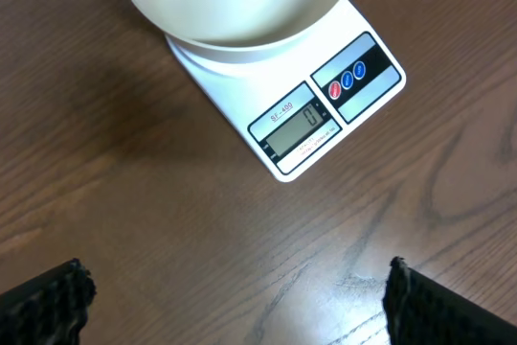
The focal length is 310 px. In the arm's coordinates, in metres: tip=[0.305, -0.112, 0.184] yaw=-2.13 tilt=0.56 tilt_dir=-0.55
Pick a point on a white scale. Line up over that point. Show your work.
White scale: at (294, 99)
Spot straight below the gripper: (242, 230)
Offset right in the image ≈ 0.047 m
Offset up in the image ≈ 0.118 m
Image right, in the arm's axes = (cos(yaw), sin(yaw)) = (cos(-2.13), sin(-2.13)) = (-0.531, -0.848)
Image up, in the arm's axes = (-sin(yaw), cos(yaw)) = (0.848, -0.531)
Move = offset right · image right + offset up · image up = 0.047 · (-0.531, -0.848) + 0.118 · (0.848, -0.531) = (0.075, -0.103) m
New position = tip + move = (0.305, -0.112) + (0.075, -0.103) = (0.380, -0.215) m
Distance to move = √(0.075² + (-0.103)²) = 0.127 m
Lined up before moving (within 0.02 m)? 0.127 ≥ 0.02, so no
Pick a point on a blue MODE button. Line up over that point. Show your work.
Blue MODE button: at (358, 67)
Spot straight below the gripper: (242, 230)
Offset right in the image ≈ 0.105 m
Offset up in the image ≈ 0.147 m
Image right, in the arm's axes = (cos(yaw), sin(yaw)) = (cos(-2.13), sin(-2.13)) = (-0.531, -0.848)
Image up, in the arm's axes = (-sin(yaw), cos(yaw)) = (0.848, -0.531)
Move = offset right · image right + offset up · image up = 0.105 · (-0.531, -0.848) + 0.147 · (0.848, -0.531) = (0.069, -0.167) m
New position = tip + move = (0.305, -0.112) + (0.069, -0.167) = (0.374, -0.279) m
Distance to move = √(0.069² + (-0.167)²) = 0.181 m
Lined up before moving (within 0.02 m)? 0.181 ≥ 0.02, so no
